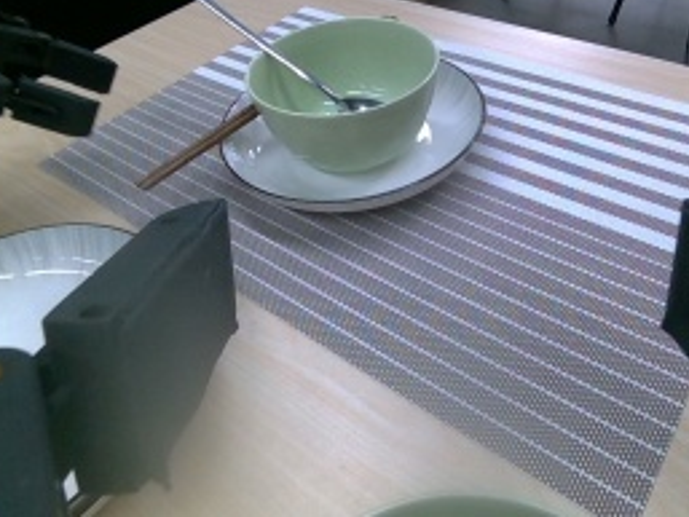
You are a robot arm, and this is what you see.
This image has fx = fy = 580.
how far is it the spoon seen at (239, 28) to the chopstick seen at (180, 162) 9.7 cm
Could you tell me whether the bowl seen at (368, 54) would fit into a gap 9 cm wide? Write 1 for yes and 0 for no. 0
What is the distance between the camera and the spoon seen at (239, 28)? 38.5 cm
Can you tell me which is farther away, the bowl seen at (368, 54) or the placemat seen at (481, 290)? the bowl
